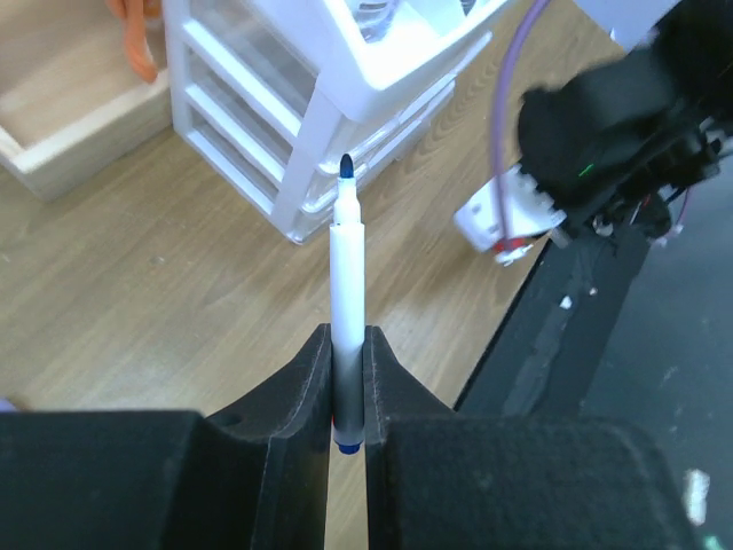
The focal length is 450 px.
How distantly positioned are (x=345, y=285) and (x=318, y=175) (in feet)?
0.760

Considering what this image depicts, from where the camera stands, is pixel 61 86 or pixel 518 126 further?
pixel 61 86

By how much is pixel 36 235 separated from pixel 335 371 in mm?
366

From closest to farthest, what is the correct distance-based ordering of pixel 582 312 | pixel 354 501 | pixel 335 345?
pixel 335 345
pixel 354 501
pixel 582 312

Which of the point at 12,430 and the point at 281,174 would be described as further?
the point at 281,174

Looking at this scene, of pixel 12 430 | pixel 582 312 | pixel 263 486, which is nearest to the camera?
pixel 12 430

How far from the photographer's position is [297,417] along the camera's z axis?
78 mm

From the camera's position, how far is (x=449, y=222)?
0.513 meters

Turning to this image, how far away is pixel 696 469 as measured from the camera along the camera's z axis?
1.729 feet

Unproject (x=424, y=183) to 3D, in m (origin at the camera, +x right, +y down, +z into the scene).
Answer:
(0.063, -0.111, 0.517)

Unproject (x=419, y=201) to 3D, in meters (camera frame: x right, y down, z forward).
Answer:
(0.057, -0.090, 0.508)

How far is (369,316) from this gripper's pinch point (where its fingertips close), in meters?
0.299

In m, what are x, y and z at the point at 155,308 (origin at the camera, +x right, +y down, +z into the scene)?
(-0.185, 0.024, 0.384)

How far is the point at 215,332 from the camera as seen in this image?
0.395 m

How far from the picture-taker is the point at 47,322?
354 millimetres

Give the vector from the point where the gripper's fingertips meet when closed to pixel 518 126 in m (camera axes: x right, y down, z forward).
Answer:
(0.105, -0.120, 0.146)

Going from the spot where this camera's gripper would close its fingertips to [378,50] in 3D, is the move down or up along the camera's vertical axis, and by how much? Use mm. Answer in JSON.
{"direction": "up", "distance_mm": 161}

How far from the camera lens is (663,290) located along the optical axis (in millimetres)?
596

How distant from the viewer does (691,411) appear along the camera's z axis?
21.69 inches

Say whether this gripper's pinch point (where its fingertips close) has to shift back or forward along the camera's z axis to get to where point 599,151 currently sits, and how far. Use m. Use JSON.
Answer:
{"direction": "forward", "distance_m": 0.116}

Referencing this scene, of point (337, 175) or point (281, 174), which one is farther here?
point (281, 174)

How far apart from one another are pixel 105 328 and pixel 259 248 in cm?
14.7

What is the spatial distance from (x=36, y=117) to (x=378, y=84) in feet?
1.104

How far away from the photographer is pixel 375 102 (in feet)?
0.827

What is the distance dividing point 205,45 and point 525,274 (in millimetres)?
402

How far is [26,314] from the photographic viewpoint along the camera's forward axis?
351 mm

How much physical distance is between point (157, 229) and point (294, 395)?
0.368 metres
